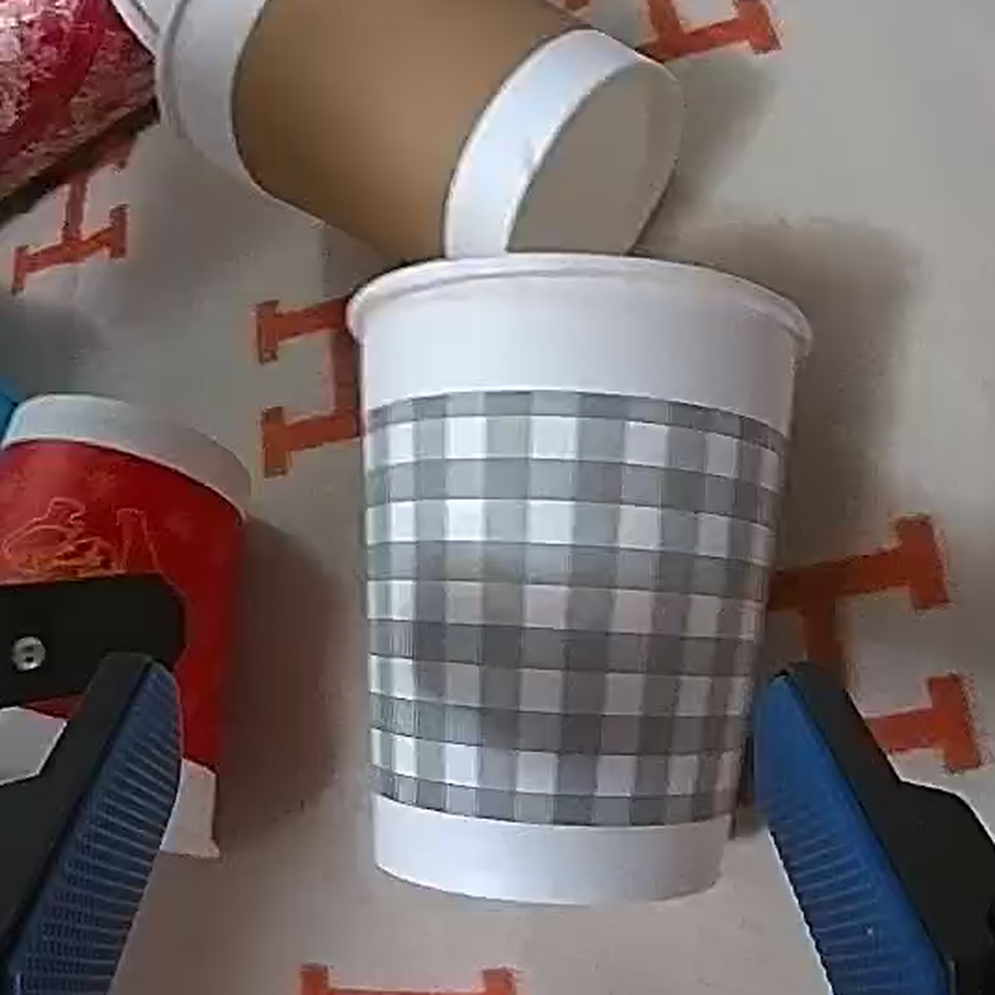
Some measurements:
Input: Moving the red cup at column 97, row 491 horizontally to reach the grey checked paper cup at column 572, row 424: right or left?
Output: right
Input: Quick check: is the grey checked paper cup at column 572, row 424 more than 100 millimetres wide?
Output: No
